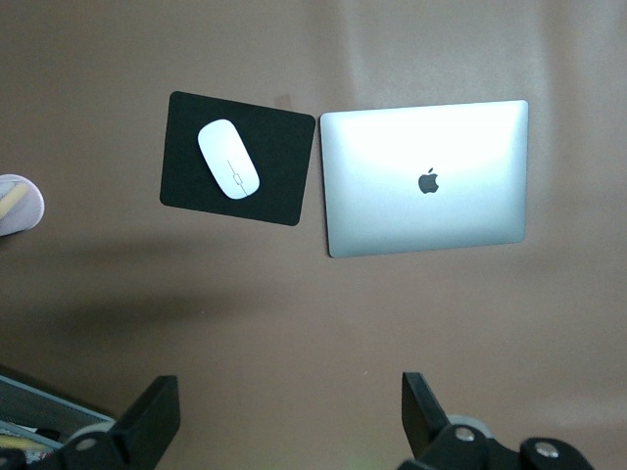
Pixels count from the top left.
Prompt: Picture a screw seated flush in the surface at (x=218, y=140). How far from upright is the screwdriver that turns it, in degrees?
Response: 12

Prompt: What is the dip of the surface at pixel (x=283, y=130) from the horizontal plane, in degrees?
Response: 1

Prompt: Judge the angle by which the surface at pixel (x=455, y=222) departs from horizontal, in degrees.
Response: 1

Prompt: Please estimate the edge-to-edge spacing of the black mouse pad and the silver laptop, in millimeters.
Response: 9

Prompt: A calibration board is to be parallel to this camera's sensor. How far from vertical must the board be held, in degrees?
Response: 79

